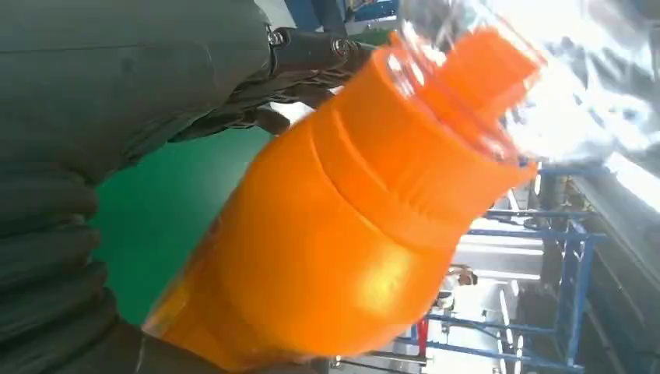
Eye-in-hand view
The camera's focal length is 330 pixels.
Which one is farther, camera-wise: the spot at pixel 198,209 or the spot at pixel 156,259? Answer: spot at pixel 198,209
